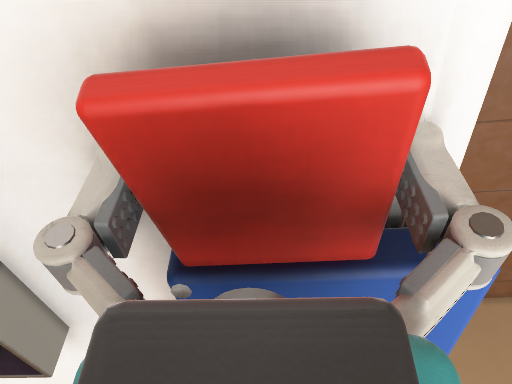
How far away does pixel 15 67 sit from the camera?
0.099 meters

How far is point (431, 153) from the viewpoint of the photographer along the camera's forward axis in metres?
0.099

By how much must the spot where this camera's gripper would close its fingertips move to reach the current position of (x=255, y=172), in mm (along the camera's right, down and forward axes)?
(-4, 11, -37)

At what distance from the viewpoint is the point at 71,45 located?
0.094 metres

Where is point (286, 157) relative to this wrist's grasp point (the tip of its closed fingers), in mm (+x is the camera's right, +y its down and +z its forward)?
(2, 8, -42)

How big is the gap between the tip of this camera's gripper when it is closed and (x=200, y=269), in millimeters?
44

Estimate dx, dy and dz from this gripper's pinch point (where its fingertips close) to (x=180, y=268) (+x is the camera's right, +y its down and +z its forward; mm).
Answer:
(-27, 38, 5)

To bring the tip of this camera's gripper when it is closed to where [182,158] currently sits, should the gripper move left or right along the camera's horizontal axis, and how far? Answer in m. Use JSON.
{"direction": "left", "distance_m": 0.018}

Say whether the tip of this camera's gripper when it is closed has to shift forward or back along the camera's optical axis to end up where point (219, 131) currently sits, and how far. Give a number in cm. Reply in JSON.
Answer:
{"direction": "back", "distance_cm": 4.8}

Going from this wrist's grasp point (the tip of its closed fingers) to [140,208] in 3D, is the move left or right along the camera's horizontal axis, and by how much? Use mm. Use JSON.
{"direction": "left", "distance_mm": 36}

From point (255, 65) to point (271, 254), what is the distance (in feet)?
0.208

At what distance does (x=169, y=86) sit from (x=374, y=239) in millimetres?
69

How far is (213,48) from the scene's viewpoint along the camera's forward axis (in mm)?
94

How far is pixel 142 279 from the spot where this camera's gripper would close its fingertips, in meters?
0.091

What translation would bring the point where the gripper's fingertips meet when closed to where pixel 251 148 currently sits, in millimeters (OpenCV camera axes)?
(-4, 7, -44)

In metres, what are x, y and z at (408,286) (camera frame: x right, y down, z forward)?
(0.029, 0.018, 0.078)

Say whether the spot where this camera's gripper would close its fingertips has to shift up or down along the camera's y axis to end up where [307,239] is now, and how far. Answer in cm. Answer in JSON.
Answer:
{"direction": "down", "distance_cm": 2.7}

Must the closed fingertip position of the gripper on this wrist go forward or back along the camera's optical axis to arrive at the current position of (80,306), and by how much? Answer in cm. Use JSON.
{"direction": "forward", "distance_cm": 7.3}

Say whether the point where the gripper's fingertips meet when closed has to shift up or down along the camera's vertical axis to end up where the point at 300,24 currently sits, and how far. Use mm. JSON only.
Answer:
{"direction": "up", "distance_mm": 22}

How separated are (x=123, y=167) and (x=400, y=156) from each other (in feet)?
0.178
